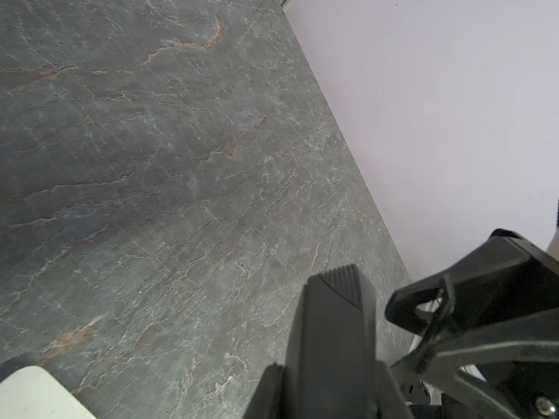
Input: Is pixel (47, 66) in front of pixel (343, 260), as seen from the camera? Yes or no?
Output: Yes.
Input: I'd like the distance from the camera to pixel (554, 37). No need to be exact. Tell me briefly.
Output: Pixel (554, 37) sits 42 cm from the camera.
Input: is pixel (81, 139) further away than 50 cm from cam
Yes or no?
Output: No.
Input: How far away from the viewer does pixel (140, 131) sit? No need to be exact. Tell me briefly.
Output: From where the picture was taken, pixel (140, 131) is about 32 cm away.
Input: depth of pixel (225, 267)
No need to be exact. Tell me briefly.
Output: The camera sees pixel (225, 267) at a depth of 32 cm.
Input: Estimate depth: pixel (28, 143). No need to be exact. Tell me briefly.
Output: The distance from the camera to pixel (28, 143) is 25 cm.
